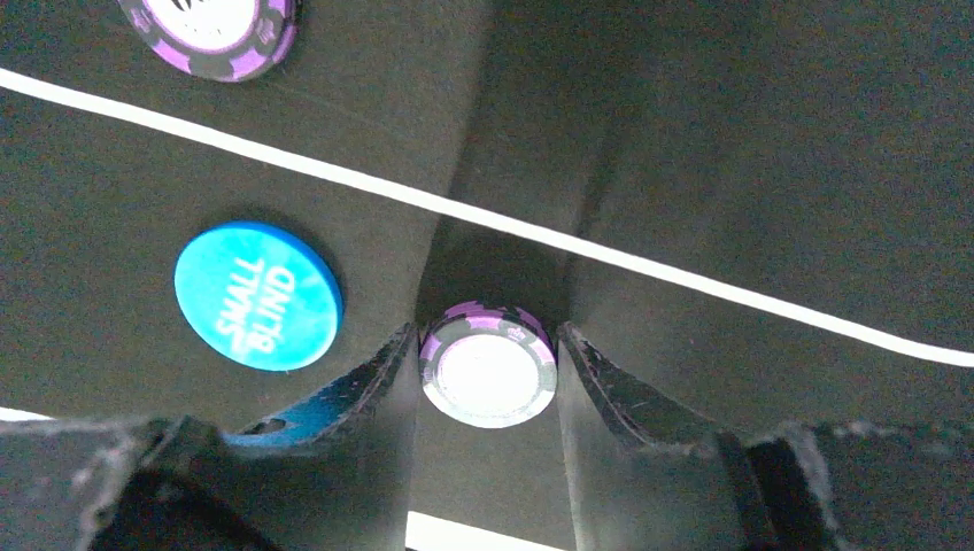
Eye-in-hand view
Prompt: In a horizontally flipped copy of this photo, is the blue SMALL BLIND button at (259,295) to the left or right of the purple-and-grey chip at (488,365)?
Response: right

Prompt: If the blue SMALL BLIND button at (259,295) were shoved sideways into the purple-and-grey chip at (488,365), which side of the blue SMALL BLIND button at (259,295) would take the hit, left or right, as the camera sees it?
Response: right

